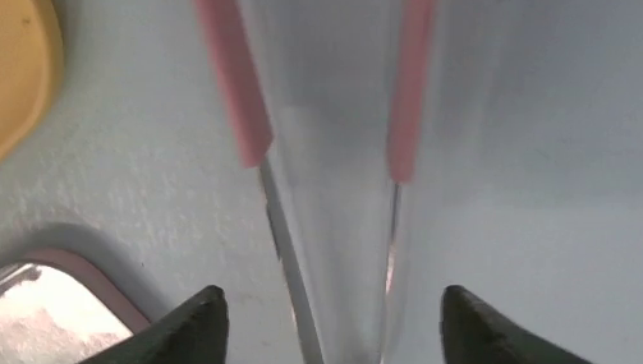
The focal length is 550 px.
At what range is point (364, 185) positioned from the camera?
0.169 metres

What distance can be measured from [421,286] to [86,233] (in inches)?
4.56

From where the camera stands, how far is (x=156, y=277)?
0.194m

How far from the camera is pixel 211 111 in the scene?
0.544 ft

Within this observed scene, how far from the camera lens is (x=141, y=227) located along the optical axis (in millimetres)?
186

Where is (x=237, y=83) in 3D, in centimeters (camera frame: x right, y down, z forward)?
(-2.4, -2.8, 16.1)

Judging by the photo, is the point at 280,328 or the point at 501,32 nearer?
the point at 501,32

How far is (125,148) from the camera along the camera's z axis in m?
0.175

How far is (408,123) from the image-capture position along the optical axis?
0.159 m

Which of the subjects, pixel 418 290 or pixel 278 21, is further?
pixel 418 290

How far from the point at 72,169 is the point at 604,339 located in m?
0.186

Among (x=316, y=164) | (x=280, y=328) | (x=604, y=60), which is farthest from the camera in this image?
(x=280, y=328)

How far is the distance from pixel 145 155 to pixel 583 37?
0.130 metres

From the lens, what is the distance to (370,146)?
16.4 centimetres

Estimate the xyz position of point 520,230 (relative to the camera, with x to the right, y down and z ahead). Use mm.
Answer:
(62, 15, 168)

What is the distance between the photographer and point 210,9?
0.154 meters

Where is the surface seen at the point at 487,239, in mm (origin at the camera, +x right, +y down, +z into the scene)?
(52, 18, 171)

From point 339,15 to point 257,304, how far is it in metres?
0.101

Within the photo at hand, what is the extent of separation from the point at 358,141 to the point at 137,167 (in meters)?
0.071

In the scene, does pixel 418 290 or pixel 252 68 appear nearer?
pixel 252 68

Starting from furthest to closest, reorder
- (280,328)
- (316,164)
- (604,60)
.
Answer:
1. (280,328)
2. (316,164)
3. (604,60)

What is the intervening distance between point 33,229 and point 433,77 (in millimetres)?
144

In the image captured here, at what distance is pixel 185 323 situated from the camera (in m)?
0.112
